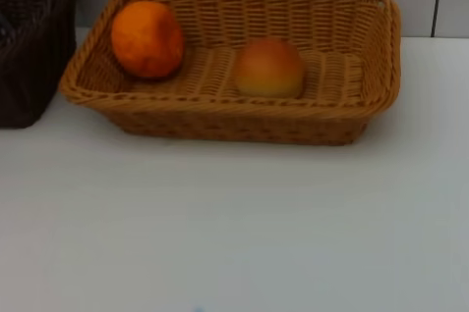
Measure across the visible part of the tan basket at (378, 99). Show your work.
True span ≈ 29.3 cm
Edges: (71, 60), (399, 69)
Span in the image = √((399 - 71)² + (69 - 60)²) = 328 px
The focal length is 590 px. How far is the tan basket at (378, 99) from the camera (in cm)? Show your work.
Depth = focal length · true span / span in the image = 590 · 29.3 / 328 = 52.7 cm
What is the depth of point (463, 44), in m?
0.649
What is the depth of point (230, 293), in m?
0.439
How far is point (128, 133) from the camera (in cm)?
56.7
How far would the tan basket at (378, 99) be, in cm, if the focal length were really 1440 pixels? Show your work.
Depth = focal length · true span / span in the image = 1440 · 29.3 / 328 = 128.6 cm
